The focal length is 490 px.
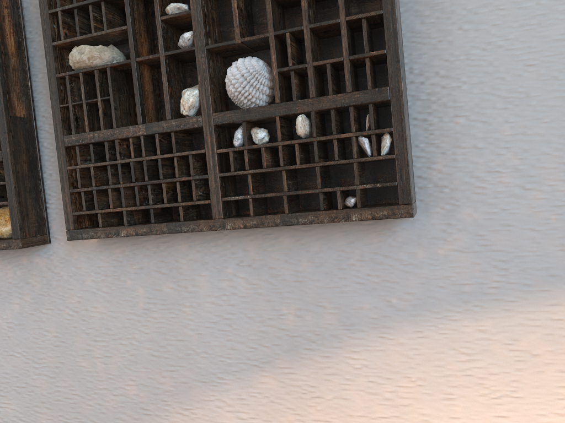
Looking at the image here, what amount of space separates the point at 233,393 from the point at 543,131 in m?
0.51

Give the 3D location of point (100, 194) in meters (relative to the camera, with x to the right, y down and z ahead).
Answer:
(-0.25, -0.02, 0.66)

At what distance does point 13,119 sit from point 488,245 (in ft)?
2.18

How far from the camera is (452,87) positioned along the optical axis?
22.3 inches

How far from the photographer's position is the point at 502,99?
55 centimetres

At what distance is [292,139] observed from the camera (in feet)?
2.01

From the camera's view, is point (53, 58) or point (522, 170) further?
point (53, 58)

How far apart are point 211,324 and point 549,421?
0.42m

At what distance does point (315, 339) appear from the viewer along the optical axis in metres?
0.63

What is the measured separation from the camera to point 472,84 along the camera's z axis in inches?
22.1

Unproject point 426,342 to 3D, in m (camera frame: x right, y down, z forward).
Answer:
(0.17, 0.16, 0.58)

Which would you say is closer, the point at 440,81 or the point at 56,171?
the point at 440,81

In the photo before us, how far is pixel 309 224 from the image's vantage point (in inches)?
22.3

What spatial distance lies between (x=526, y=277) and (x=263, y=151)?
331 millimetres

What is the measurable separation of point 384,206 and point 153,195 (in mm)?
298

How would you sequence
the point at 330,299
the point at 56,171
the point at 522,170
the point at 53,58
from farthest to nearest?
the point at 56,171 > the point at 53,58 > the point at 330,299 > the point at 522,170

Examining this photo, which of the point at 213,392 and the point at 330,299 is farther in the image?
the point at 213,392

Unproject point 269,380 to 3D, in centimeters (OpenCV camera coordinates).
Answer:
(-2, 23, 65)

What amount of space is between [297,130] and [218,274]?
0.23 meters

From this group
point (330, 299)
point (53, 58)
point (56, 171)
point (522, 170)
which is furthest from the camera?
point (56, 171)

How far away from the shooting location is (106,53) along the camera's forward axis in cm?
64

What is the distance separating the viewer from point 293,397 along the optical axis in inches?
25.2

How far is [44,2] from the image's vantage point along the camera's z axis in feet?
2.16
